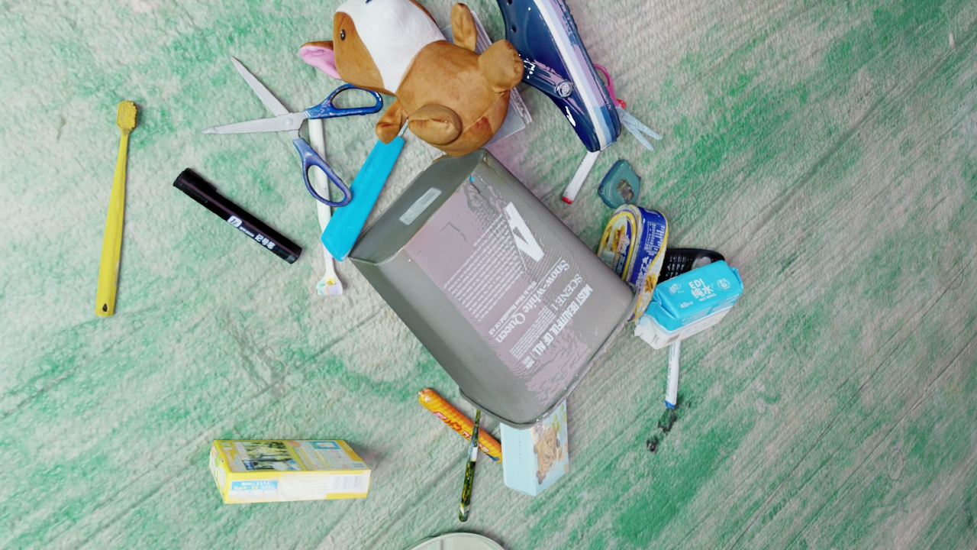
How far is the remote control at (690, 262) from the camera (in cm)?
97.3
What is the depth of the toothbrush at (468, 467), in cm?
82.6
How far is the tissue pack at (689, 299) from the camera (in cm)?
92.7
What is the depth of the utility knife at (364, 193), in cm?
71.4
